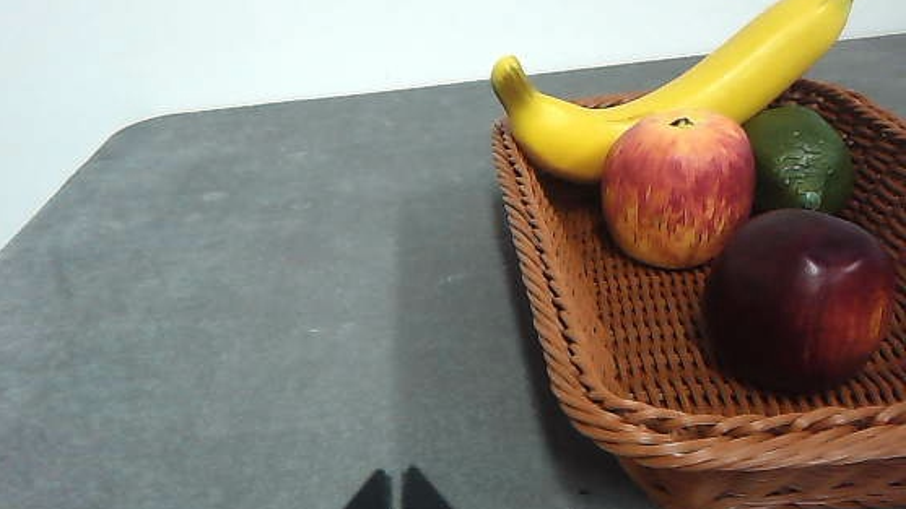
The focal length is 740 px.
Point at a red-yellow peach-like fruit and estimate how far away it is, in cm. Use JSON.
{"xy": [677, 187], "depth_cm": 33.0}
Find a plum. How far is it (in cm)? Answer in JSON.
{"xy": [796, 296], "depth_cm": 25.6}
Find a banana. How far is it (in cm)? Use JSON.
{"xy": [682, 83], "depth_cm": 39.6}
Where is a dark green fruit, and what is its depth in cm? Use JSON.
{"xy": [796, 158], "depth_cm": 35.3}
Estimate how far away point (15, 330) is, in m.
0.40
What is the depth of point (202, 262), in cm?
44.8
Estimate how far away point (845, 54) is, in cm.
64.8
